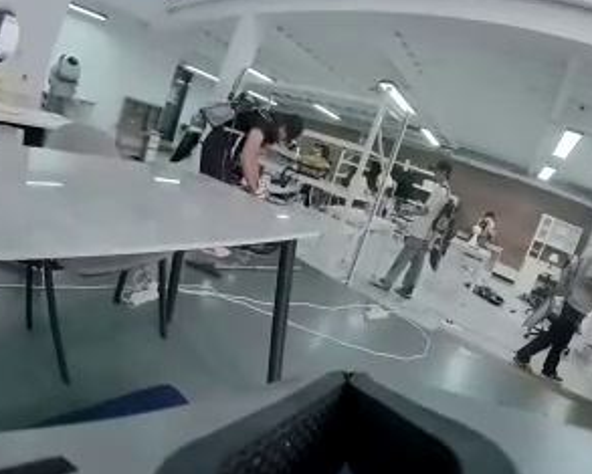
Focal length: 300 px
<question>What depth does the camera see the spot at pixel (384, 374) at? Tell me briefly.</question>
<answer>I'd estimate 1.46m.</answer>
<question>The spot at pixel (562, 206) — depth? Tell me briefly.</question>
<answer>Around 4.33m.</answer>
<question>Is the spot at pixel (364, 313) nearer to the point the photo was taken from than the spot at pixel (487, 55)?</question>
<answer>Yep</answer>
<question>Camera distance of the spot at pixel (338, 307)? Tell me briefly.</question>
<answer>Roughly 2.09m.</answer>
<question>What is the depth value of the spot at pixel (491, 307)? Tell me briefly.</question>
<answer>Roughly 4.04m.</answer>
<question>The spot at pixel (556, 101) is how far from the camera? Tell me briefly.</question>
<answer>Around 2.34m.</answer>
